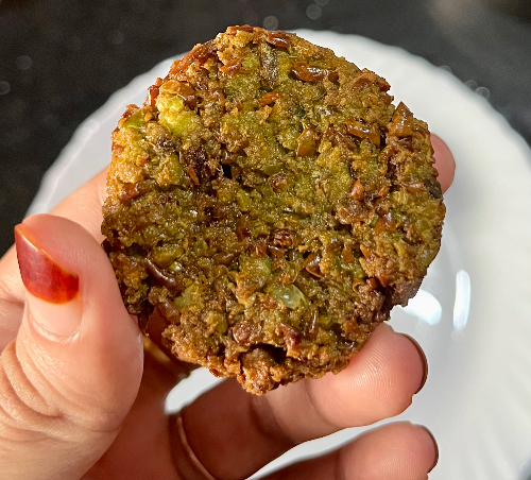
The spot at (x=164, y=189) has a depth from the camera of 13 cm.
Seen from the camera, the fried vada patty lies at a depth of 13 cm.
Comparing how far the spot at (x=528, y=158) and the spot at (x=338, y=133) are from the camera, the nearer is the spot at (x=338, y=133).
Relative to the camera, the spot at (x=376, y=386) sits at a depth of 15 cm.
The spot at (x=528, y=158) and the spot at (x=338, y=133) sit about 8 cm from each other.
